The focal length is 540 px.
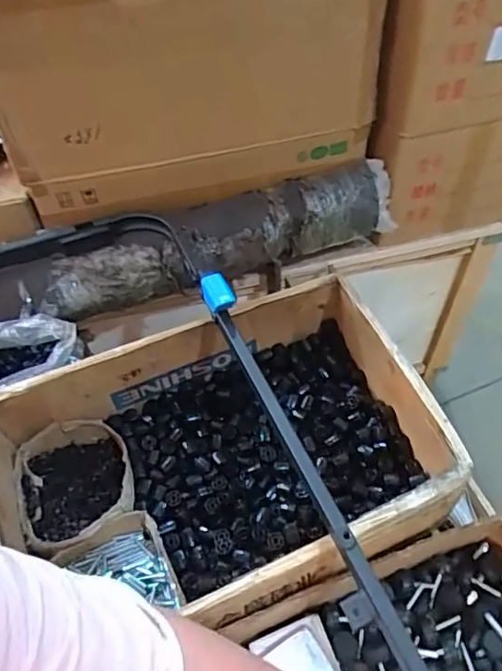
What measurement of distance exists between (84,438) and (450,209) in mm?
788

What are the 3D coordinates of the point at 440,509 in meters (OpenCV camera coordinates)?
(0.221, 0.201, 0.619)

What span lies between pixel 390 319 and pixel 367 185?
1.756 feet

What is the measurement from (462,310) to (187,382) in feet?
2.718

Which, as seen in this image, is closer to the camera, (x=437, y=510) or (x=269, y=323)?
(x=437, y=510)

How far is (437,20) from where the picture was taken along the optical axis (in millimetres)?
751

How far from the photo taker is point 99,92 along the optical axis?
727 mm

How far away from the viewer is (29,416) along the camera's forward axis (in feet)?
2.459

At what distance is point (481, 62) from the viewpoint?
799 millimetres

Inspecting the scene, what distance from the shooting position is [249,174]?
90.5 cm

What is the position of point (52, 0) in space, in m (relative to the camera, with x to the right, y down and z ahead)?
(-0.240, -0.410, 0.675)

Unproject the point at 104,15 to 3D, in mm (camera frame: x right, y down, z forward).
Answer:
(-187, -413, 706)

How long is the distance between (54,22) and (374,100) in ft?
1.579

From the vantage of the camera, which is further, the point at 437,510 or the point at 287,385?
the point at 287,385

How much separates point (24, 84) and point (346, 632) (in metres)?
0.785

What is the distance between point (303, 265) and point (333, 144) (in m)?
0.263

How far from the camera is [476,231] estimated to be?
1119 millimetres

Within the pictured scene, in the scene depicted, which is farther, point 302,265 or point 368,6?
point 302,265

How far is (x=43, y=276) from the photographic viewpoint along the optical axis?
82.2cm

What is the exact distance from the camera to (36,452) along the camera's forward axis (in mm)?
789

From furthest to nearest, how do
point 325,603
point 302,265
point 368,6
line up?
point 302,265
point 368,6
point 325,603

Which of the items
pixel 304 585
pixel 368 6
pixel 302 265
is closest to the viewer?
pixel 304 585

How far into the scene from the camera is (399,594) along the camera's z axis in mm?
657
